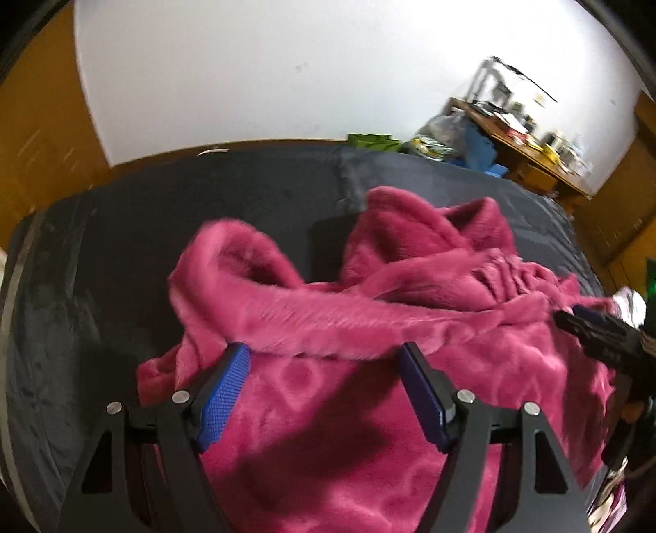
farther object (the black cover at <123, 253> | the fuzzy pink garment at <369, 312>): The black cover
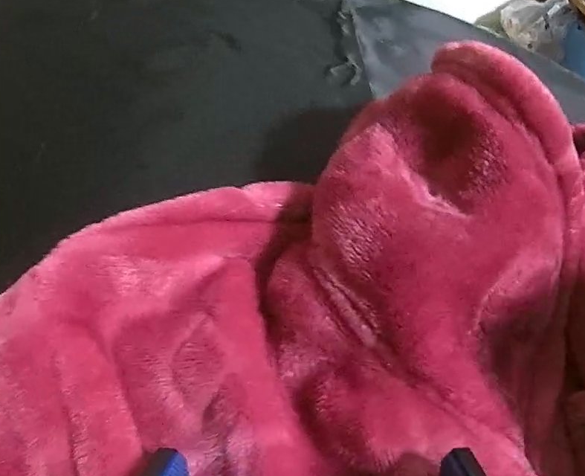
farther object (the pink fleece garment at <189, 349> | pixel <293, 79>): Pixel <293, 79>
